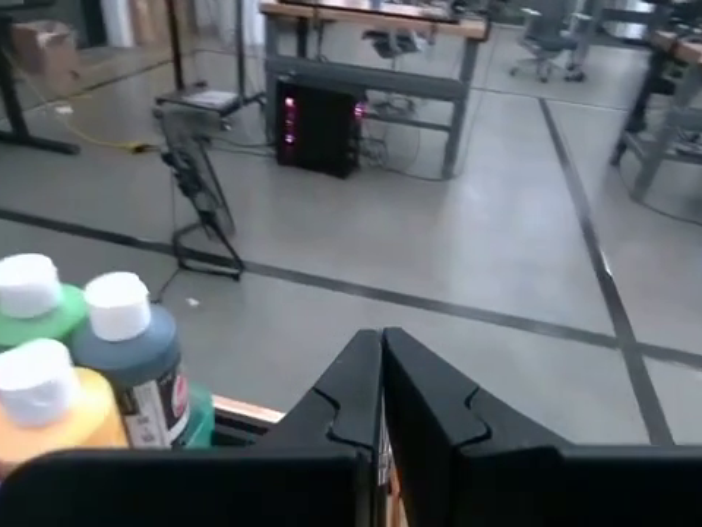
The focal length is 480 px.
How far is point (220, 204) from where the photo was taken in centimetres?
183.5

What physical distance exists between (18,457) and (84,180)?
264.0 cm

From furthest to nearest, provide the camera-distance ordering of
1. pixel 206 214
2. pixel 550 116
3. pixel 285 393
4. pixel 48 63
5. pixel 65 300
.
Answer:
pixel 550 116
pixel 48 63
pixel 206 214
pixel 285 393
pixel 65 300

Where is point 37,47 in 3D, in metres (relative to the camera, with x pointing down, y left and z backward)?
(-1.612, 2.347, -3.464)

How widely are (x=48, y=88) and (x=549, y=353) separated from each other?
382.1cm

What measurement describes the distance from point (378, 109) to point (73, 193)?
5.641 ft

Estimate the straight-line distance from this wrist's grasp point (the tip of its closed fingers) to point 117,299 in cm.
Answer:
16.3

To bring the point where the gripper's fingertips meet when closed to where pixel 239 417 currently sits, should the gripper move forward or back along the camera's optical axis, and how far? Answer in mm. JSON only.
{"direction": "forward", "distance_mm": 235}

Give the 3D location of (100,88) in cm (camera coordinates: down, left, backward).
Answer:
(-137.0, 196.8, -365.4)

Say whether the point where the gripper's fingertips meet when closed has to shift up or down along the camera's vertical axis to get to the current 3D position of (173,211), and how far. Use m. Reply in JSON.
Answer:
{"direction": "up", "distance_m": 0.268}

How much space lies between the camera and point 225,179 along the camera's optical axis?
258.9 centimetres

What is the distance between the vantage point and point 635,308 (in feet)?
6.445

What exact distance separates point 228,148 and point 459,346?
198.4 centimetres

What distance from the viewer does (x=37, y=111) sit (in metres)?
3.156

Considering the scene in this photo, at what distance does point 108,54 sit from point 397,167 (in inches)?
125.07

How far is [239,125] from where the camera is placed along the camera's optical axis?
322.0 centimetres

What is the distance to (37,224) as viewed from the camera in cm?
206.1

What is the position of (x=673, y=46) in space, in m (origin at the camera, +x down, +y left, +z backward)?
(-1.204, -1.785, -2.634)

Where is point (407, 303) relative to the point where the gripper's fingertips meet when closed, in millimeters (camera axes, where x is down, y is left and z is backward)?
(138, -210, -1749)

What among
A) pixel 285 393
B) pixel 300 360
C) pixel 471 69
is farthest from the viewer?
pixel 471 69

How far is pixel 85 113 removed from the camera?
3178mm

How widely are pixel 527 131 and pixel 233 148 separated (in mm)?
2294

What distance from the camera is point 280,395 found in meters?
1.429

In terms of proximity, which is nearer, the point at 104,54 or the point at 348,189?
the point at 348,189

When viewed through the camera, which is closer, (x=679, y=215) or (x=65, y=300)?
(x=65, y=300)

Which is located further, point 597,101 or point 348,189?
point 597,101

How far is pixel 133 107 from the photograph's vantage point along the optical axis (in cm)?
334.8
